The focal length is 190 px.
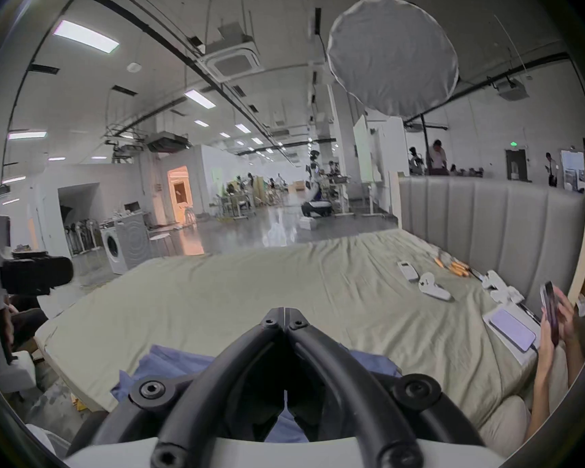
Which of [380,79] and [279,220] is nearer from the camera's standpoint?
[380,79]

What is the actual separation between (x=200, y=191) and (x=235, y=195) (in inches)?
61.62

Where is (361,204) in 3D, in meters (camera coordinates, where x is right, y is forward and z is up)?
(1.932, 5.136, 0.810)

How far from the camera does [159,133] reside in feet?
16.827

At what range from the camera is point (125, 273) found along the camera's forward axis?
101.3 centimetres

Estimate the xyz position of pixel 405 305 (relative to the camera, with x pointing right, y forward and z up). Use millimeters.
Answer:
(344, 500, -220)

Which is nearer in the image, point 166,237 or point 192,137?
point 166,237

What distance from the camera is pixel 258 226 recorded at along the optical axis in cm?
443.7

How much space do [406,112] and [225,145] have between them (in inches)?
312.04

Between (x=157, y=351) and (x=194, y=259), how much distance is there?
83.7 centimetres

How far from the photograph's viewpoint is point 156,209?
254.85 inches

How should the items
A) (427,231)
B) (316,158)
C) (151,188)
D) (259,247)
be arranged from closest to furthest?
1. (427,231)
2. (259,247)
3. (316,158)
4. (151,188)

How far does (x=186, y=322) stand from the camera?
54.0 cm

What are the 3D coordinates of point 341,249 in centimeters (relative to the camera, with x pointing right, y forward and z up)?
(26.5, 102.9, -8.7)

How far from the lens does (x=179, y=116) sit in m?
6.111

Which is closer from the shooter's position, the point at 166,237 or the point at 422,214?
the point at 422,214

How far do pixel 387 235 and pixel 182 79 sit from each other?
6.718 metres

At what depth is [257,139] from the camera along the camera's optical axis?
23.803 ft

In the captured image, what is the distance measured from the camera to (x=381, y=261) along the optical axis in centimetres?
81.2

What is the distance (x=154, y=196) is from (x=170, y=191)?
0.713 metres

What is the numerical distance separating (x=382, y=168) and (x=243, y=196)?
4786 mm

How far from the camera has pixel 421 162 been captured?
419.1 cm

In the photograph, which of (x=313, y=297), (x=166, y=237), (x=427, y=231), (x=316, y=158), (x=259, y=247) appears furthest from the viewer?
(x=316, y=158)
